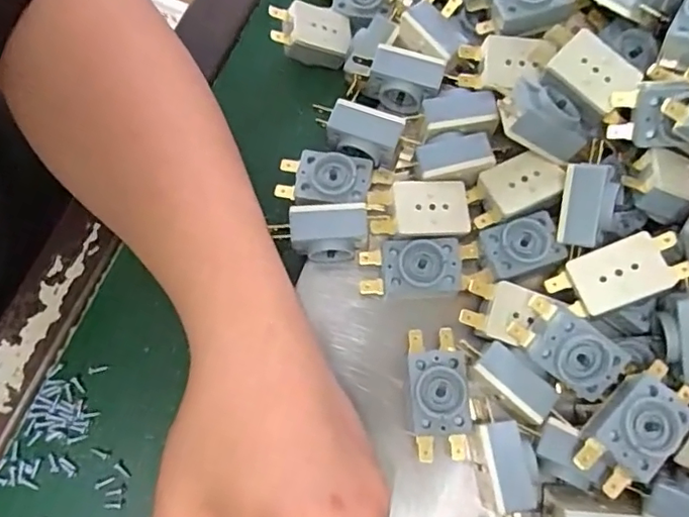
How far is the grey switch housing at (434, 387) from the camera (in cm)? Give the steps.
Opposite edges: (446, 327), (454, 460)
Real size ≈ 6.2 cm
Size in the image = √((454 − 446)² + (460 − 327)²) = 133 px
Focal length ≈ 570 px
Depth = focal length × real size / size in the image = 570 × 6.2 / 133 = 26.6 cm
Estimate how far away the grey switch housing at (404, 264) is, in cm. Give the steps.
Opposite edges: (358, 263), (461, 259)
Real size ≈ 5.0 cm
Size in the image = √((461 − 358)² + (263 − 259)²) = 103 px
Depth = focal length × real size / size in the image = 570 × 5.0 / 103 = 27.7 cm
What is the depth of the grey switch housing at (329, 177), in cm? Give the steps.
Opposite edges: (280, 168), (372, 175)
Real size ≈ 4.7 cm
Size in the image = √((372 − 280)² + (175 − 168)²) = 92 px
Depth = focal length × real size / size in the image = 570 × 4.7 / 92 = 29.1 cm
